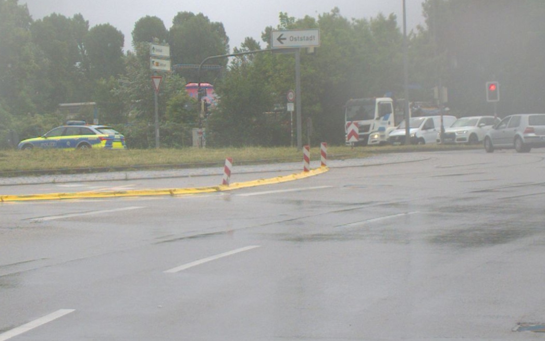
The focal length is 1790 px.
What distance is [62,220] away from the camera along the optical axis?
2321 centimetres

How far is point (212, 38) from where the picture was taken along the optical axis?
45.6 metres

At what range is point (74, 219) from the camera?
910 inches

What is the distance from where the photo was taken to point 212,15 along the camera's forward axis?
149 feet

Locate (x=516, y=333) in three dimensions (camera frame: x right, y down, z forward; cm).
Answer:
(167, 111, 1239)

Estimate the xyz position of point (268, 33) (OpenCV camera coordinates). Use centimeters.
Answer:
(-10, -350, 4573)

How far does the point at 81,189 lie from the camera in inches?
1230

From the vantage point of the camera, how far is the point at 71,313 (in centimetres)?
1308

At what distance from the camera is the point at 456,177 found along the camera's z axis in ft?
110

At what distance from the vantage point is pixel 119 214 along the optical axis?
960 inches

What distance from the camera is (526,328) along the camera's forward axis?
12.8 metres
